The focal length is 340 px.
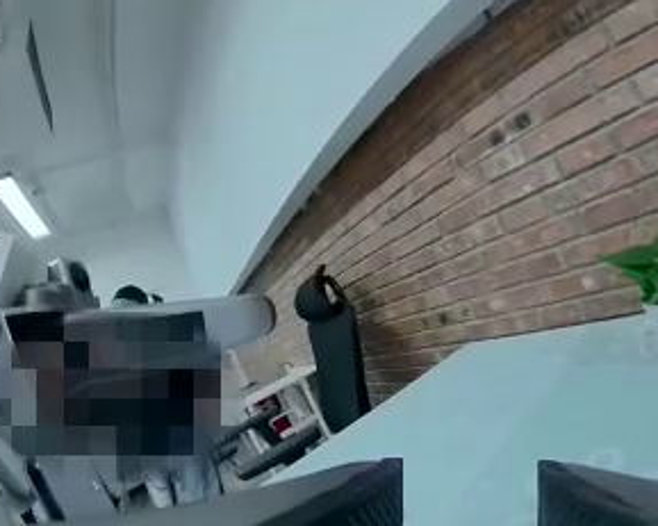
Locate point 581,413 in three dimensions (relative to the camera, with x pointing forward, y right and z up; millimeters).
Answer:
(305, 284, -181)

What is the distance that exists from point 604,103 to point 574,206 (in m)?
0.199

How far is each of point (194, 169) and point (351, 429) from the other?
2.345 metres

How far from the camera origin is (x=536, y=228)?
61.5 centimetres

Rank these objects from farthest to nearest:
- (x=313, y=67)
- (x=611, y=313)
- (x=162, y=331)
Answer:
(x=313, y=67) → (x=611, y=313) → (x=162, y=331)

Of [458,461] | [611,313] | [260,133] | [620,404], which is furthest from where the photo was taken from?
[260,133]

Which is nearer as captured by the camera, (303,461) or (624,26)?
(624,26)

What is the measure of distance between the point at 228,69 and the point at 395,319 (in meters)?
1.317

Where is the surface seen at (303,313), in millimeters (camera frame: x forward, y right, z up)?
(1375, -100, -190)

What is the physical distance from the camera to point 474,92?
669 millimetres

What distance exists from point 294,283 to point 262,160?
685 mm

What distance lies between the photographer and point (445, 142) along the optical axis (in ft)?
2.555

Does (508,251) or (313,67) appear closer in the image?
(508,251)

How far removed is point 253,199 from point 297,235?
0.820 ft

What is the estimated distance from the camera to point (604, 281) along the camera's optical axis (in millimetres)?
502

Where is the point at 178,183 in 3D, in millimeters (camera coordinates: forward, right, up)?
(3325, -1400, 722)

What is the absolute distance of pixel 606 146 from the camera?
1.473ft

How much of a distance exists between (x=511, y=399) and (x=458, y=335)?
1.553ft

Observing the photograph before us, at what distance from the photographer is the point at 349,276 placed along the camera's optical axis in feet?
4.416

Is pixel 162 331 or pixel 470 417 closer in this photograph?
pixel 162 331

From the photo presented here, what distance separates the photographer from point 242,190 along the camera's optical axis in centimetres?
172.2

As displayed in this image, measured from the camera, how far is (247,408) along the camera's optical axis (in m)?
1.744

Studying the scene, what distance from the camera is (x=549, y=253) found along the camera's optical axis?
60.0 centimetres
